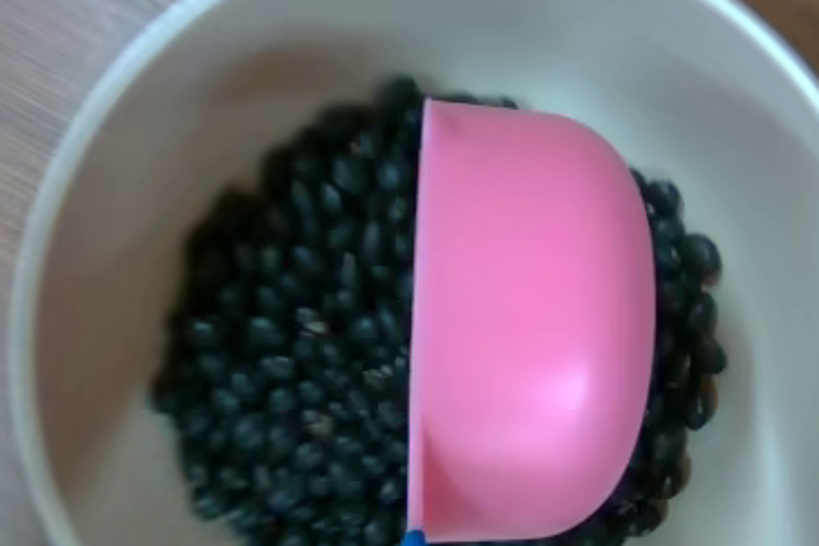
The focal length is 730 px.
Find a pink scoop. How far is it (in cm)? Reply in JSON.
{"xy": [533, 278], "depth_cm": 10.7}
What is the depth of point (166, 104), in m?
0.15
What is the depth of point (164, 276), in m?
0.18
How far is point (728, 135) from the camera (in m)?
0.14
